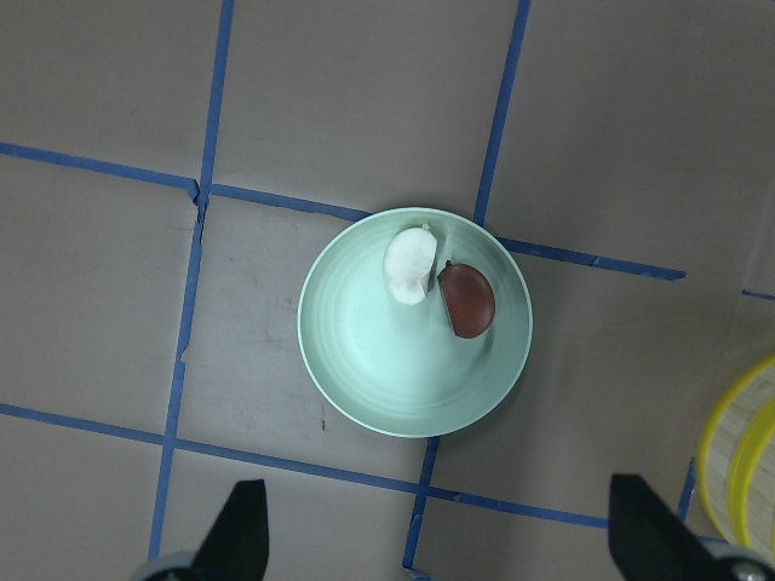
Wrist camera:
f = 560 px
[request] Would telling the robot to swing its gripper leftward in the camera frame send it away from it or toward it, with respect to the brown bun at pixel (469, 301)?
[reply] away from it
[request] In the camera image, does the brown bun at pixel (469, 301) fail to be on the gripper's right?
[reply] no
